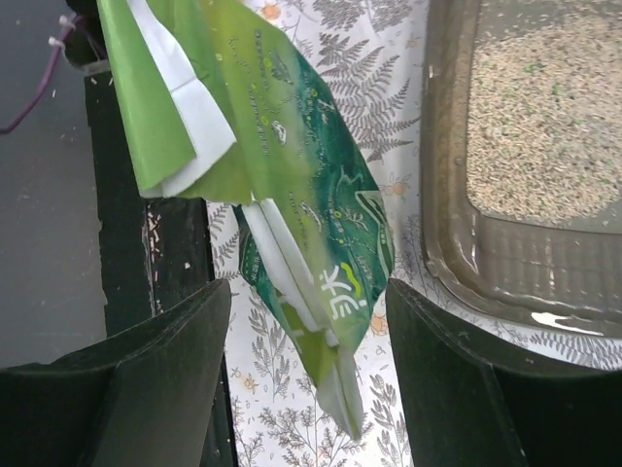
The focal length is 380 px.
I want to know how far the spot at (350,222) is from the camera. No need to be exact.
25 cm.
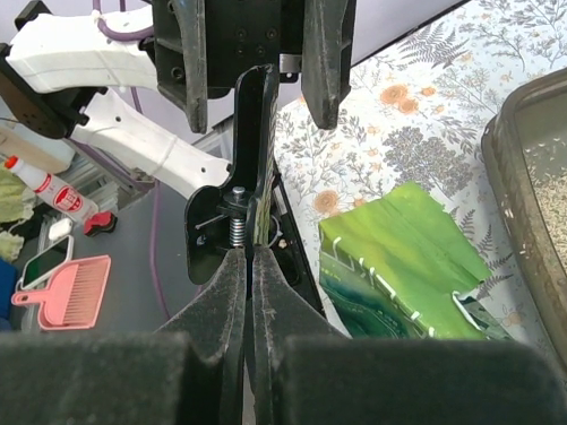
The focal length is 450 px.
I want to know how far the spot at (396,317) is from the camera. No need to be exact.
40 cm.
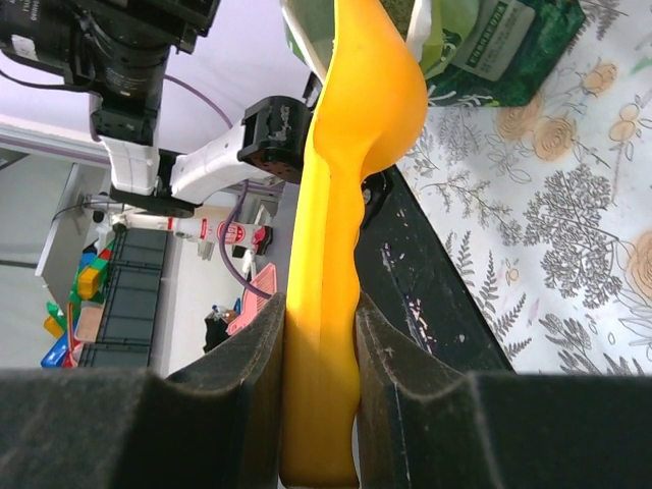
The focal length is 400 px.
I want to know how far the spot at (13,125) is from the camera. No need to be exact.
69 cm.
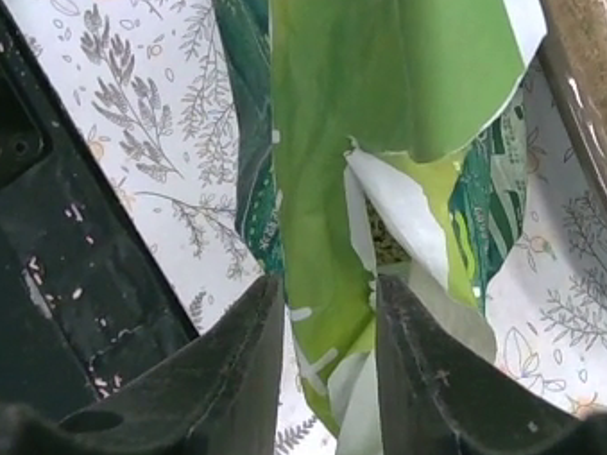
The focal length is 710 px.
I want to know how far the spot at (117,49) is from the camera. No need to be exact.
40 cm.
